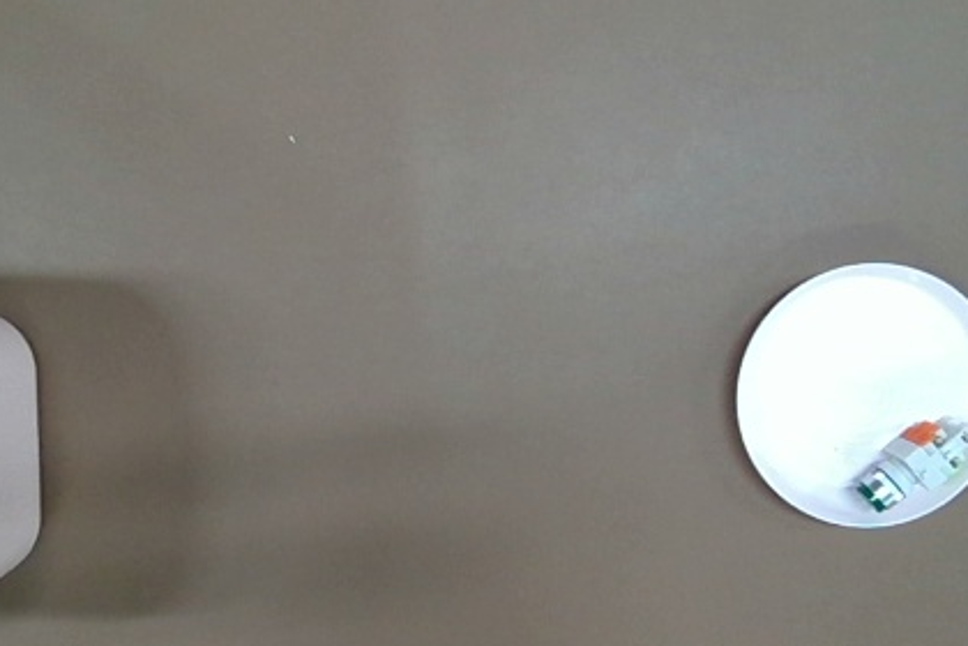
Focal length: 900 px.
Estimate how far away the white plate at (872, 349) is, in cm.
63.0
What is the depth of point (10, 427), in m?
0.600
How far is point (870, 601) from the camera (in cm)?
64.8
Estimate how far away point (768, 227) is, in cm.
62.7
